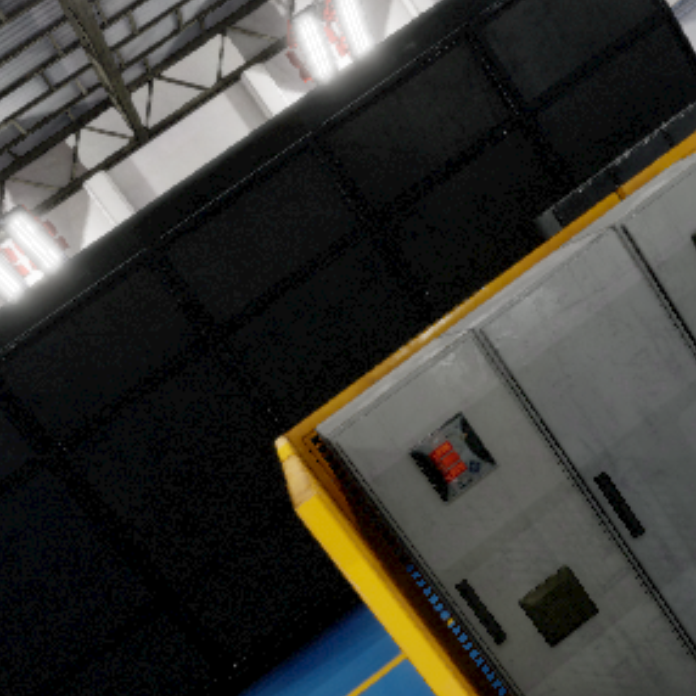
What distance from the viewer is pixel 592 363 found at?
9.96ft

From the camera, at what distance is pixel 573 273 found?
9.98 ft

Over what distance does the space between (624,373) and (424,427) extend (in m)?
0.83

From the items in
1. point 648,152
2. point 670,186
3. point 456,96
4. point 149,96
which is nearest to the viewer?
point 670,186

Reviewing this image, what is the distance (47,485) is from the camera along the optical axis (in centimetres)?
785

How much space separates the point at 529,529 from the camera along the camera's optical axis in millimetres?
2972

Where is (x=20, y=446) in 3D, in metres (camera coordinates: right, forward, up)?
(-3.22, 7.84, -1.03)

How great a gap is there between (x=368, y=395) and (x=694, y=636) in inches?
66.5

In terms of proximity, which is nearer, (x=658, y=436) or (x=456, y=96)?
(x=658, y=436)

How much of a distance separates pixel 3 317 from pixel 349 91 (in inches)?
161

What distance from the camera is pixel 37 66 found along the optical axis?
14.8 meters

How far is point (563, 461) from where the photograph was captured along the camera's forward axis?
3.03 metres

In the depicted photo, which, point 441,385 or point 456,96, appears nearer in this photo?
point 441,385

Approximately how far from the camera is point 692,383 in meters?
3.08

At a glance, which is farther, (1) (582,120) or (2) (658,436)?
(1) (582,120)

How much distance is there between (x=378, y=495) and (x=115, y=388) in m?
5.62

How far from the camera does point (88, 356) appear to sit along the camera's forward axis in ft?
26.1

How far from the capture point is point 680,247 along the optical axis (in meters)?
3.10

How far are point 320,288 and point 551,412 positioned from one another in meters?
5.42

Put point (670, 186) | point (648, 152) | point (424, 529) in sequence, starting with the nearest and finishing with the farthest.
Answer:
1. point (424, 529)
2. point (670, 186)
3. point (648, 152)

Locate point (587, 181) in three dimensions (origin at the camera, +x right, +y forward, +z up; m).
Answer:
(2.48, 8.18, 1.64)

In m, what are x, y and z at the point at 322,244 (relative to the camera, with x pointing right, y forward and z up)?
(-0.23, 8.28, 1.00)

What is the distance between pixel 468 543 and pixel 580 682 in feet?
2.49
